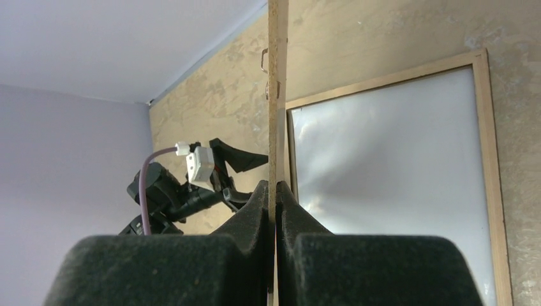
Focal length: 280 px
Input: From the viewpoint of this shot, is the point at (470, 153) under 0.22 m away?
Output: Nope.
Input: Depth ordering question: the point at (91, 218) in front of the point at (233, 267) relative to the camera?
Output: Nope.
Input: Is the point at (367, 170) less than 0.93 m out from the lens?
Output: Yep.
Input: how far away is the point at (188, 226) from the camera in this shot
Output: Approximately 0.827 m.
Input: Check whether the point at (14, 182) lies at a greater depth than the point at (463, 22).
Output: Yep.
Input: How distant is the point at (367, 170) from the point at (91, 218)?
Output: Approximately 0.830 m.
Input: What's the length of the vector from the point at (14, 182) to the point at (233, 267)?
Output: Approximately 0.989 m.
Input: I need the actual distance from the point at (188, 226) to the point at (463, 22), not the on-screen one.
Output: Approximately 0.790 m.
